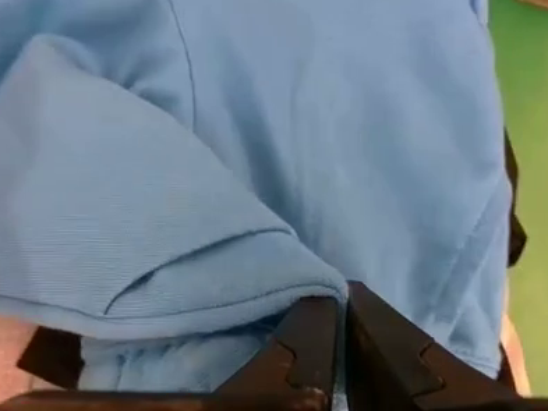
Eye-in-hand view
foreground pick, the point at <147, 158> vs the point at <3, 347> = point at <147, 158>
depth at the point at <333, 3> (mm) = 177
the point at <85, 238>-the point at <202, 7> closer to camera = point at <85, 238>
measured depth of the point at <294, 114> (mm) = 160
